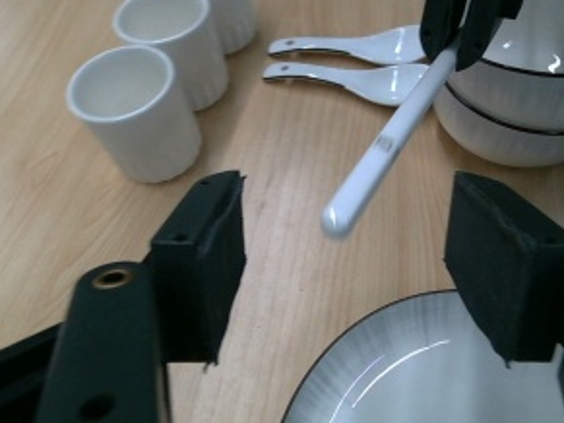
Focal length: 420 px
Pixel x=520, y=130 sits 20.9 cm from the camera.
Pixel x=489, y=253 sits 8.5 cm from the camera.
The cups @ x=136, y=113 sits 23.6 cm from the camera.
Pixel x=239, y=383 sits 22.2 cm from the camera.
Pixel x=353, y=284 sits 24.1 cm from the camera.
Pixel x=394, y=348 sits 19.9 cm from the camera.
